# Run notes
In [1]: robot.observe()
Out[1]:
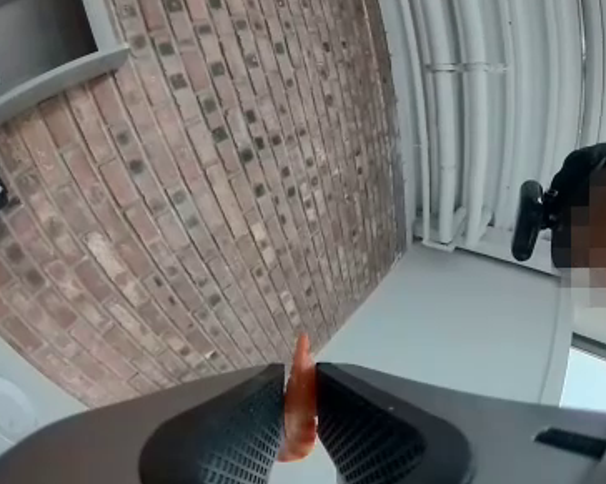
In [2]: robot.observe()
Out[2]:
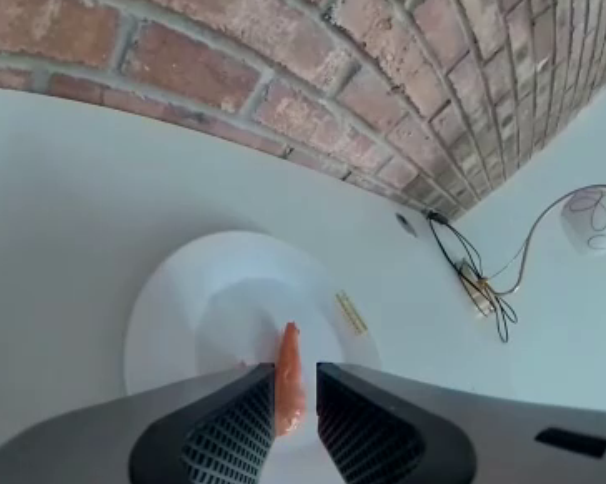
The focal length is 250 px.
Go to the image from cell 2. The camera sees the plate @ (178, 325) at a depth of 10 cm.
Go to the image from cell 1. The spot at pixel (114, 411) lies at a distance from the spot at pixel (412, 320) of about 153 cm.
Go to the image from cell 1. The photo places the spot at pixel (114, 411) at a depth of 6 cm.
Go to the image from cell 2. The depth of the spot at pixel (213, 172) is 19 cm.
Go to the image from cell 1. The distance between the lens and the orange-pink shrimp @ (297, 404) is 10 cm.
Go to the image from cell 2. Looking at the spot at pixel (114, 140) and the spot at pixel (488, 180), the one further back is the spot at pixel (488, 180).
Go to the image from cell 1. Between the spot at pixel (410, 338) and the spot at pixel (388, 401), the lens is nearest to the spot at pixel (388, 401).
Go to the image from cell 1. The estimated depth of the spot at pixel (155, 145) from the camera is 54 cm.
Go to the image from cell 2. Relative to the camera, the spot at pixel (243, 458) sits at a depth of 7 cm.
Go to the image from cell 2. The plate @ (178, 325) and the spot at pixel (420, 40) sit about 33 cm from each other.
